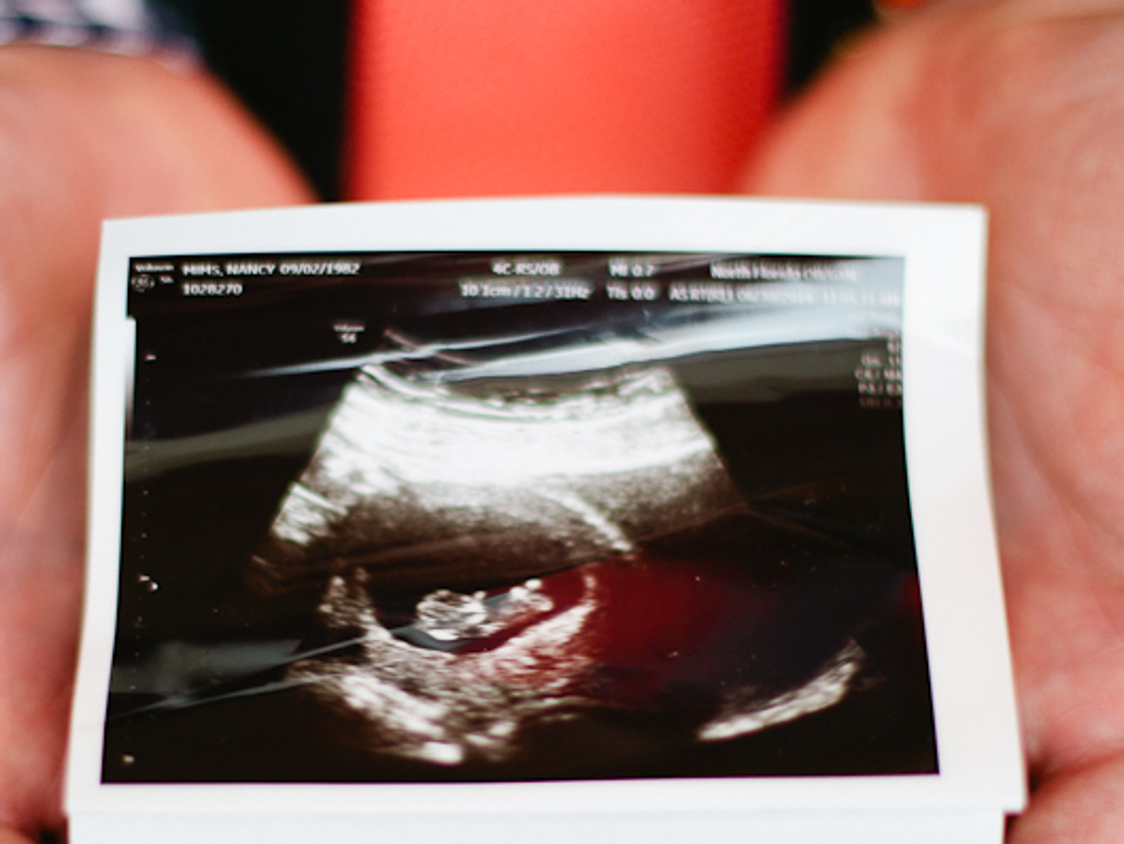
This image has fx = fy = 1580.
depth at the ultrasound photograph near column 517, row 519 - 19.2 cm
